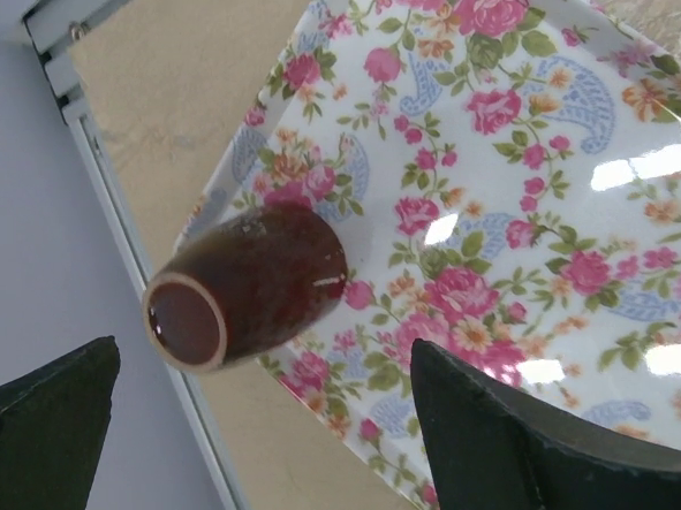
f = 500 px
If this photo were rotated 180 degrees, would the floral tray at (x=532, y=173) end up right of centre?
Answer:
No.
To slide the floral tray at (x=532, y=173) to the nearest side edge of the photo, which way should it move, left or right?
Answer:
Right.
